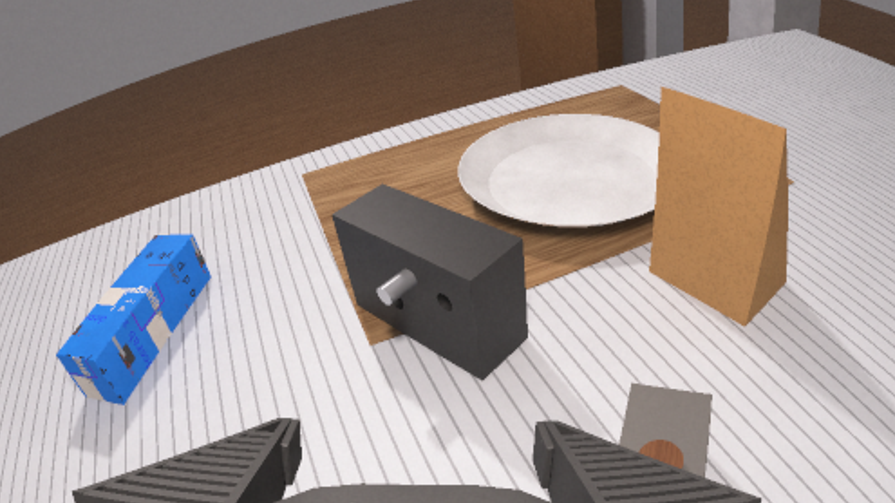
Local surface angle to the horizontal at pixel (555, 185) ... 0 deg
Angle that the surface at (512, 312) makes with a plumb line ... 0 deg
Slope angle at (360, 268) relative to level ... 90 deg
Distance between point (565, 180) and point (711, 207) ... 0.212 meters
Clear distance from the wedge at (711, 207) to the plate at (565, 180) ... 0.028 meters
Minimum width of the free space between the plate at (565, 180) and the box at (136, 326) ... 0.252 meters
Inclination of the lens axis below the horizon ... 36 deg
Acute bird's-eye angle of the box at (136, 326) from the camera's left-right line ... 80 deg
